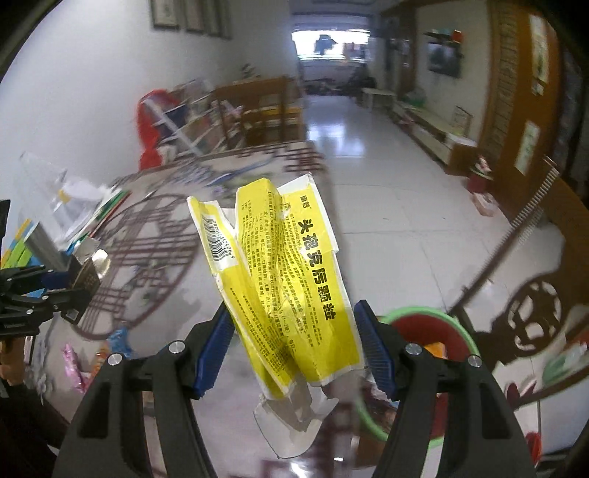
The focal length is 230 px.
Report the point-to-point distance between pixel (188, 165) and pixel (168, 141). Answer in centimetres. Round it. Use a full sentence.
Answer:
The actual distance between pixel (188, 165) and pixel (168, 141) is close to 57cm.
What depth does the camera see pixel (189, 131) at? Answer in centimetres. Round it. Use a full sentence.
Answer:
Pixel (189, 131) has a depth from the camera of 111cm.
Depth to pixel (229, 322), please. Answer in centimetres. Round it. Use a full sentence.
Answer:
The distance from the camera to pixel (229, 322) is 10cm.
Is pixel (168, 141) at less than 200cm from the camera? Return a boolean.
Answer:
True
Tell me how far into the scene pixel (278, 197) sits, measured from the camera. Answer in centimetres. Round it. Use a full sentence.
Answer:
Pixel (278, 197) is at a depth of 13cm.
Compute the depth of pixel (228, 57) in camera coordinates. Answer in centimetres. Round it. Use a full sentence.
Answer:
Relative to the camera, pixel (228, 57) sits at a depth of 202cm.
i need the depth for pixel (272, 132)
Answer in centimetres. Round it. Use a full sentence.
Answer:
The depth of pixel (272, 132) is 115cm.
